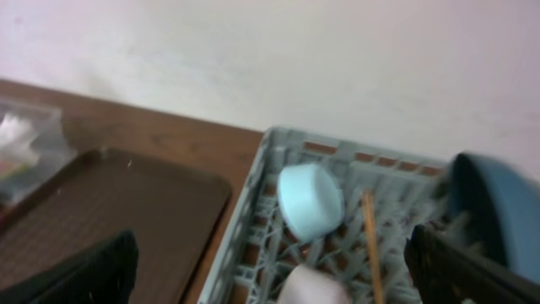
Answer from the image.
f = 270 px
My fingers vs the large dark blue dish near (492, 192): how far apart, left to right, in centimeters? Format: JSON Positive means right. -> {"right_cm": 22.9}
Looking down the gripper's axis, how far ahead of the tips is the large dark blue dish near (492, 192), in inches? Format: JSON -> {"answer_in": 6.5}
